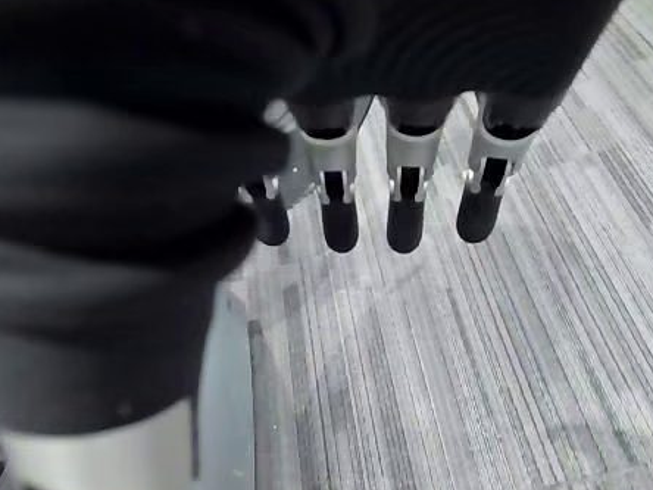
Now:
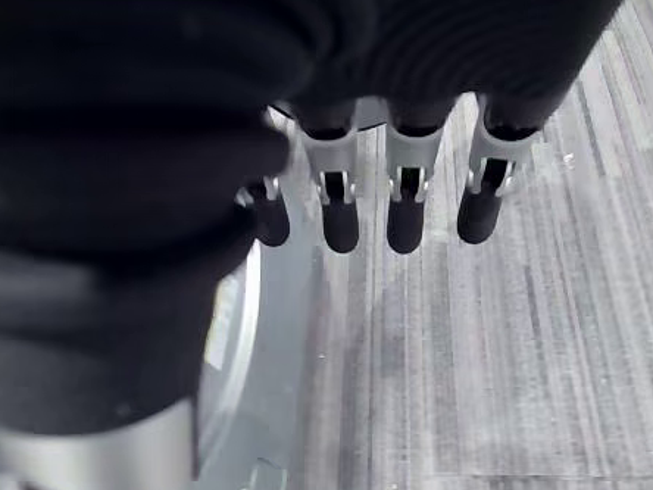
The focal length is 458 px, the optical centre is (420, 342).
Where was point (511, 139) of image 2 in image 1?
on the gripper
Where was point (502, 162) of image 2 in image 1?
on the gripper
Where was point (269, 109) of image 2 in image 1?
on the gripper
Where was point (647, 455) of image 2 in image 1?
on the gripper
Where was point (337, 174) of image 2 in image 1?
on the gripper
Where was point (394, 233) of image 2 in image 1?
on the gripper
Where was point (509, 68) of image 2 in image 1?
on the gripper
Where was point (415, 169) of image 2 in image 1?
on the gripper
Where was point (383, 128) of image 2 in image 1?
on the gripper
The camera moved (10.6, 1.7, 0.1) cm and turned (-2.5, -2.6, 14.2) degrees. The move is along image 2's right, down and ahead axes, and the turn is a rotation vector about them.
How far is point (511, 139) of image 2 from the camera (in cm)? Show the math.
In image 1: it moves with the camera, so can't triangulate
Depth ≈ 14.6 cm
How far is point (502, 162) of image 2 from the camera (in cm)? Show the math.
In image 1: it moves with the camera, so can't triangulate
Depth ≈ 15.4 cm
